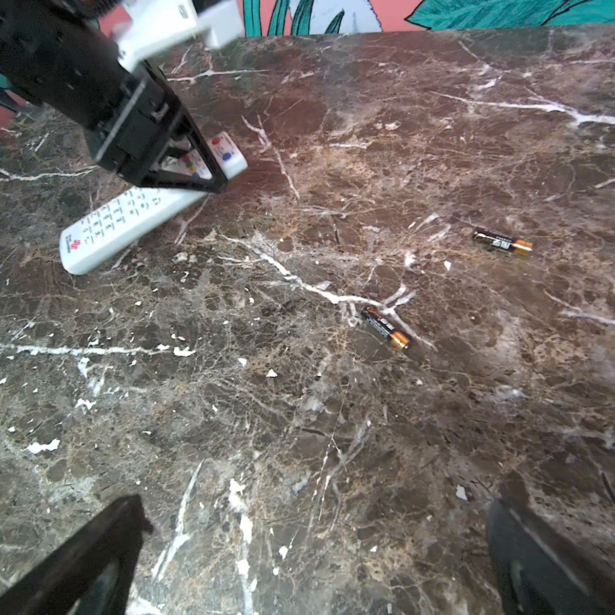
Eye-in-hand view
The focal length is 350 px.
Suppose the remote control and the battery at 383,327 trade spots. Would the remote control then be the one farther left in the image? no
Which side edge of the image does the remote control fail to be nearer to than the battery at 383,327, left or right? right
